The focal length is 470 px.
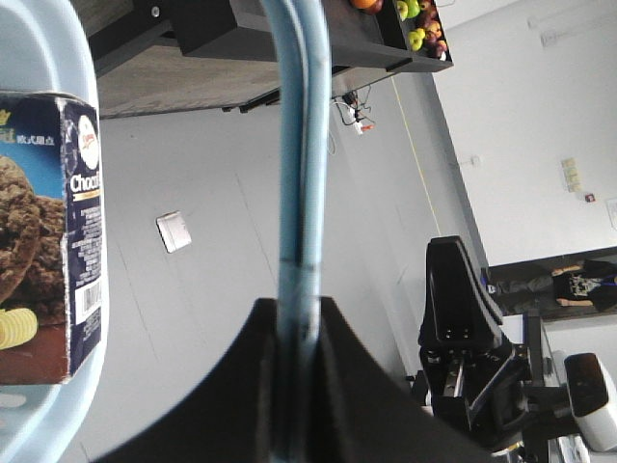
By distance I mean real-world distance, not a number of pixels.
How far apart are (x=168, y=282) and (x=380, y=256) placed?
2126 mm

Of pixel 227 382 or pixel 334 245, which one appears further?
pixel 334 245

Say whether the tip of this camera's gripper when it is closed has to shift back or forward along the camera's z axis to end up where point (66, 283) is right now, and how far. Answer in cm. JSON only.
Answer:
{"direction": "forward", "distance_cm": 10.1}

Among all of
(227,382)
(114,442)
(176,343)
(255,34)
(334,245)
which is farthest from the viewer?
(334,245)

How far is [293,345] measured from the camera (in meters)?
0.10

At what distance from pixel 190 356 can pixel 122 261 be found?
1.191 ft

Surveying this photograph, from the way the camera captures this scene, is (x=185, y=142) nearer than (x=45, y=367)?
No

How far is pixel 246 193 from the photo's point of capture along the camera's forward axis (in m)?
2.00

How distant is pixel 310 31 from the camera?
9.0 cm

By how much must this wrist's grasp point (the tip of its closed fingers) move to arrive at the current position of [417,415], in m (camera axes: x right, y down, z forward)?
(0.018, 0.001, -0.048)

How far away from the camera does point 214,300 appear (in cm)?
162.0

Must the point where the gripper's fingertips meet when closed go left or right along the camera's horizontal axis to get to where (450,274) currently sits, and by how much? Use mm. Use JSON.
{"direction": "right", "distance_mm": 108}

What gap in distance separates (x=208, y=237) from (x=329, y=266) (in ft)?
3.20

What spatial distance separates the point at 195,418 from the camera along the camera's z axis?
2.66 inches

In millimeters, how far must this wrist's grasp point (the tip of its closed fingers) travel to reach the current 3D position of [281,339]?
23

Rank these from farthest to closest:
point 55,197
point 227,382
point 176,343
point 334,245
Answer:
1. point 334,245
2. point 176,343
3. point 55,197
4. point 227,382

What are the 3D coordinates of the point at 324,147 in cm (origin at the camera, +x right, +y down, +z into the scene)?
(0.6, -1.3, 9.5)

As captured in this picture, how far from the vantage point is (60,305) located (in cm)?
22.2

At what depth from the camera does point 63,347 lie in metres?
0.23

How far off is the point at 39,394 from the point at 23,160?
12.1 centimetres

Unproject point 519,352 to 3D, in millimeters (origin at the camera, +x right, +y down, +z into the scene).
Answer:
(157, 101, 337)

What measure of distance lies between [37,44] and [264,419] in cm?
23.4

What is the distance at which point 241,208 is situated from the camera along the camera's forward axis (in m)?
1.93

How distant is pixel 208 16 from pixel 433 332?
52.7 centimetres

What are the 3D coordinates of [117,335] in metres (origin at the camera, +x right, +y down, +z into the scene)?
(-0.467, 0.326, 1.243)

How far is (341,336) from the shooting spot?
9.7cm
